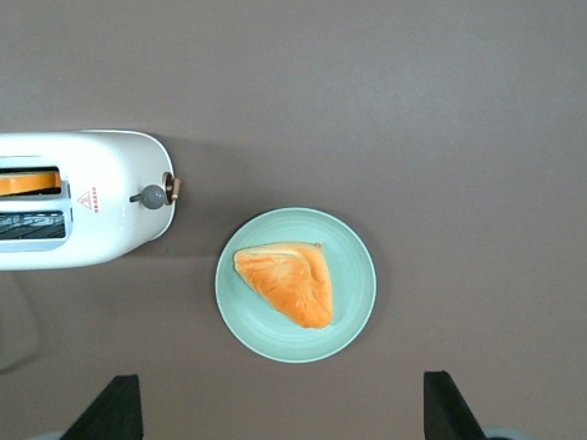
the triangular orange pastry located at (288, 272), width
In millimeters, please. Roughly is fine.
Answer:
98 millimeters
Guess how far the triangular orange pastry located at (288, 272) is from the lens. In millimeters, please. Roughly is fine.
Answer:
566 millimeters
How much is the width of the round pale-green plate located at (266, 330) (millimeters)? Roughly is fine.
Answer:
199 millimeters
What is the depth value of the round pale-green plate located at (266, 330) (millimeters)? Roughly is fine.
Answer:
614 millimeters
